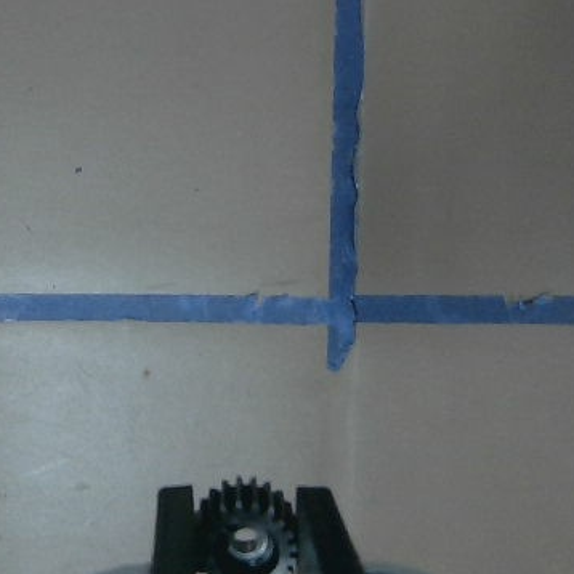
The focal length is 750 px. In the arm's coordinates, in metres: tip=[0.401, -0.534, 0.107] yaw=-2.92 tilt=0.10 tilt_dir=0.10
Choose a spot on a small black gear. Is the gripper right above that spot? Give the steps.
Small black gear: at (247, 523)
Spot straight below the gripper: (244, 534)
Error right in the image: about 0.001 m
Error up in the image: about 0.008 m
Image right, in the arm's axes = (cos(yaw), sin(yaw)) = (cos(-2.92), sin(-2.92)) = (-0.976, -0.220)
Image up, in the arm's axes = (-sin(yaw), cos(yaw)) = (0.220, -0.976)
Move = error right * image right + error up * image up = 0.001 * (-0.976, -0.220) + 0.008 * (0.220, -0.976) = (0.001, -0.008) m
Target = tip + move = (0.401, -0.534) + (0.001, -0.008) = (0.402, -0.542) m
Length of the move = sqrt(0.001^2 + (-0.008)^2) = 0.008 m
Lined up (within 0.02 m)? 0.008 < 0.02, so yes
